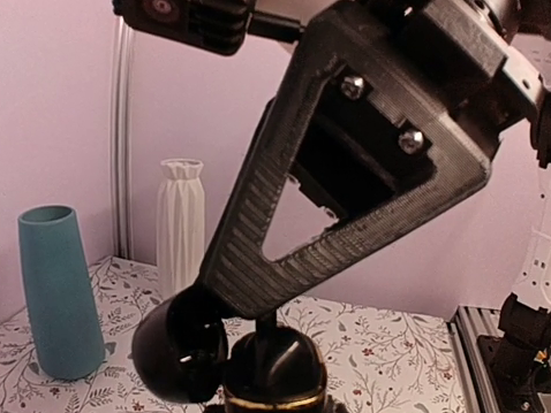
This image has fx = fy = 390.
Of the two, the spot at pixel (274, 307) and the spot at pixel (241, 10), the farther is the spot at pixel (241, 10).
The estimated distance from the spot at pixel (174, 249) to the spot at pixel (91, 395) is two hundred seventy-seven millimetres.
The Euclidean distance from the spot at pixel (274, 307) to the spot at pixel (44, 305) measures four hundred fifteen millimetres.
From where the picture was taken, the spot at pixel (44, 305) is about three hundred ninety-four millimetres away.
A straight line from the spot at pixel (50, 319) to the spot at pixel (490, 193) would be seven hundred twenty-eight millimetres long.
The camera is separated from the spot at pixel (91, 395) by four hundred twelve millimetres.
